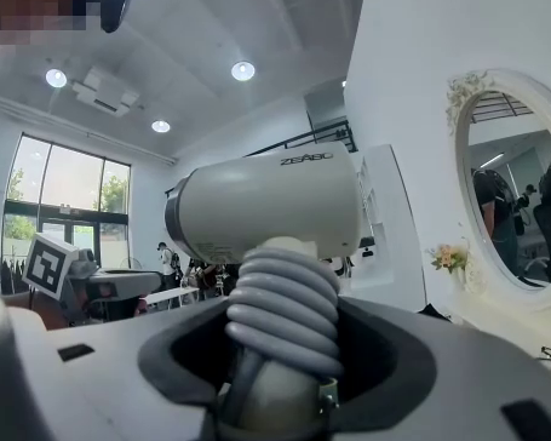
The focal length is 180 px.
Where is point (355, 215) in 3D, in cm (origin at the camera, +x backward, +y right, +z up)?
(-9.7, 4.5, 0.3)

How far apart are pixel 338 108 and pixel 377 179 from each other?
4425 mm

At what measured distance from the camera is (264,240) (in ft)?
0.350

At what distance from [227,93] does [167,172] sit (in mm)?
3416

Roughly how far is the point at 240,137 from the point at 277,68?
84.64 inches

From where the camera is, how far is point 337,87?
3.970 meters

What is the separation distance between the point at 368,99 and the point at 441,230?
4.803 ft

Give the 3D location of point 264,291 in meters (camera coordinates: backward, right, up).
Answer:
(-0.084, -0.005, -0.034)

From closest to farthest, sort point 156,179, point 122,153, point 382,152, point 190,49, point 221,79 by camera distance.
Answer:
point 382,152 < point 190,49 < point 221,79 < point 122,153 < point 156,179

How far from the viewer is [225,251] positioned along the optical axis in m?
0.115

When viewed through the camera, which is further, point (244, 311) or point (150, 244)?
point (150, 244)

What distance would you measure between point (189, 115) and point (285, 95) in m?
2.876

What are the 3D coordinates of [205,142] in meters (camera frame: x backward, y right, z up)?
(-5.306, -2.254, 2.451)

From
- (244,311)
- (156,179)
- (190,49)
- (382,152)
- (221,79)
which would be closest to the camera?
(244,311)

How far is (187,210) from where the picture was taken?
0.114 m

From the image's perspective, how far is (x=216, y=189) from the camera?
110mm

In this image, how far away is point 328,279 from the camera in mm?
90

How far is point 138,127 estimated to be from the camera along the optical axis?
4.509 meters

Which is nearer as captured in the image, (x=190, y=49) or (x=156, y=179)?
(x=190, y=49)

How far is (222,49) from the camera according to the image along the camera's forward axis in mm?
3132

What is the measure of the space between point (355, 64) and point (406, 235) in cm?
177.8

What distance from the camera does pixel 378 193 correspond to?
1350 millimetres

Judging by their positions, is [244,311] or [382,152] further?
[382,152]
